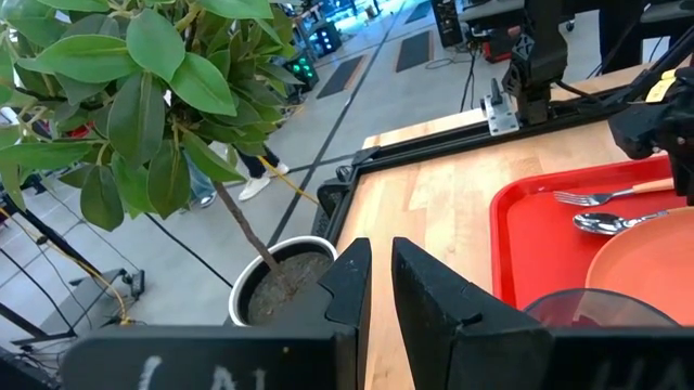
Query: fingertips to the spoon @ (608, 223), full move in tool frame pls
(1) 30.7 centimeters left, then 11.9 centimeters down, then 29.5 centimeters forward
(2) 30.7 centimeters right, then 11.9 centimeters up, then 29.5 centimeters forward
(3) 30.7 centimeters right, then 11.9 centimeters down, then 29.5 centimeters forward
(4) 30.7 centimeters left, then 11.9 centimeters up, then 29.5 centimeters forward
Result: (3) 30.7 centimeters right, then 11.9 centimeters down, then 29.5 centimeters forward
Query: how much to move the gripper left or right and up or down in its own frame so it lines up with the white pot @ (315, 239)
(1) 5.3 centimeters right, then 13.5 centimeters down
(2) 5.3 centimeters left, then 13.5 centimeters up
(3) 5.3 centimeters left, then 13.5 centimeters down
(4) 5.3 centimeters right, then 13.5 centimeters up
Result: (3) 5.3 centimeters left, then 13.5 centimeters down
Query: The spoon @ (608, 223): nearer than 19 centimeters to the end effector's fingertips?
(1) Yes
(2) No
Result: (2) No
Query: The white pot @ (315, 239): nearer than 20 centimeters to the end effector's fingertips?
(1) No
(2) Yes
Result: (1) No
